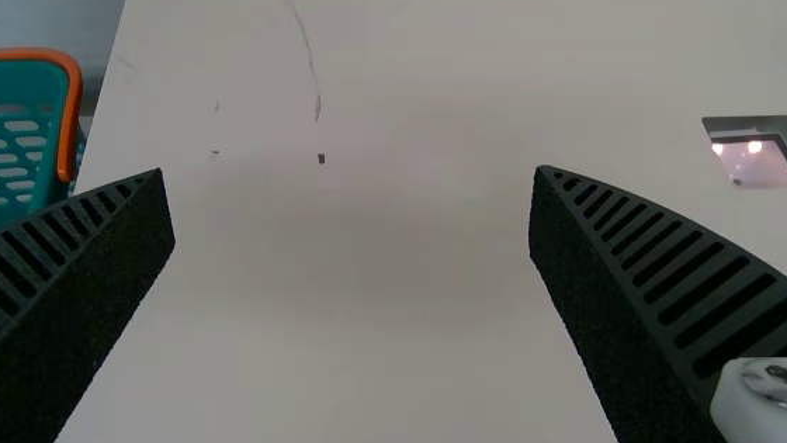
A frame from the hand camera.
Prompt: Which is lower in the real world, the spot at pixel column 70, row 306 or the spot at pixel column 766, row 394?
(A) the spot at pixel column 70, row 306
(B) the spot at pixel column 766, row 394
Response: A

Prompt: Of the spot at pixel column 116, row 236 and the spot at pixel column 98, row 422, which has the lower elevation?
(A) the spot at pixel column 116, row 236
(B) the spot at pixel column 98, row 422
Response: B

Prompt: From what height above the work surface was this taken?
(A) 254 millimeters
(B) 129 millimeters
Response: A

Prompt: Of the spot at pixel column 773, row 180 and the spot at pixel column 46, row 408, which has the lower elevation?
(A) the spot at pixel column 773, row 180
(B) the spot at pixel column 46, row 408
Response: A

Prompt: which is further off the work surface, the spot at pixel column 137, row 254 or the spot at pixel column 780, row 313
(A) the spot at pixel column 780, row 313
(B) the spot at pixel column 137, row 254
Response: A

